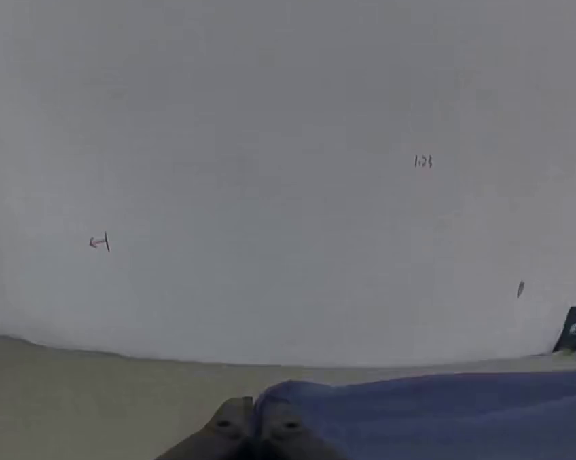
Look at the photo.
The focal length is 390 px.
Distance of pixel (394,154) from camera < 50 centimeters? Nope
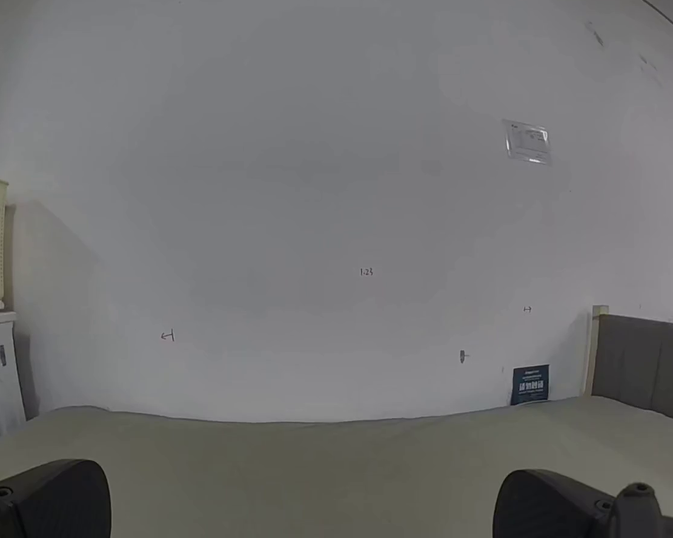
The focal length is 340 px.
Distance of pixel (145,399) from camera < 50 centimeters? Nope
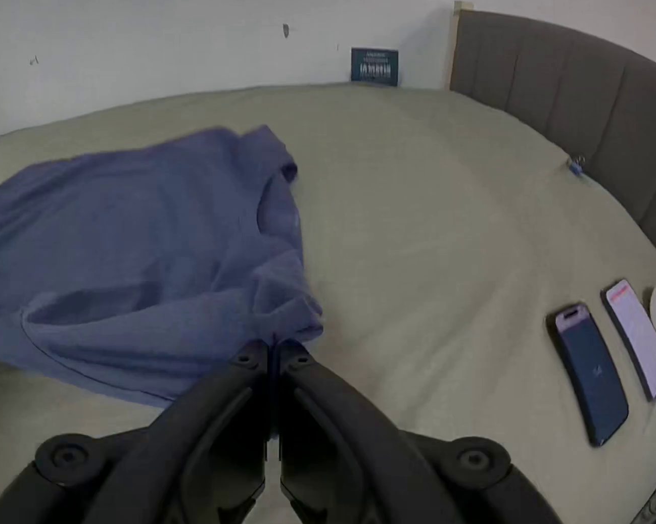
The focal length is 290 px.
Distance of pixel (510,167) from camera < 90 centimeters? Yep
